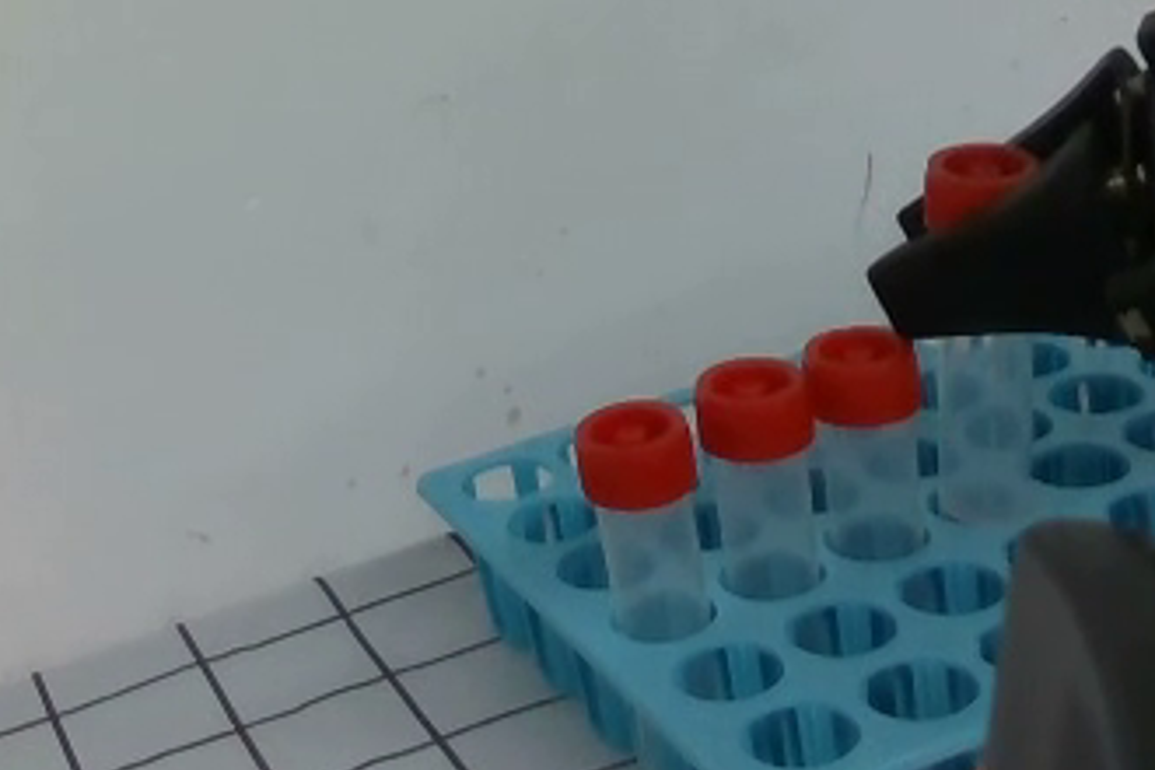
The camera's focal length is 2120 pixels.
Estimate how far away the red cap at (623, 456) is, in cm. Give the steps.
Actual span ≈ 2.8 cm
Edges: (577, 462), (695, 448)
Span in pixels = √((695 - 577)² + (462 - 448)²) = 119 px
Distance = focal length · actual span / span in pixels = 2120 · 2.8 / 119 = 49.9 cm
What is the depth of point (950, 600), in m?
0.532
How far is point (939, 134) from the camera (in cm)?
71.9
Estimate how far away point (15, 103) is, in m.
0.601
